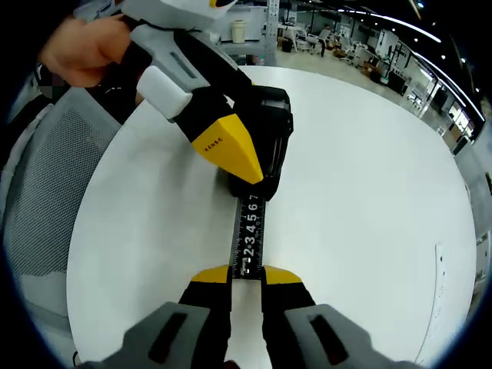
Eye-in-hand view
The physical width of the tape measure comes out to 1.0 inches.
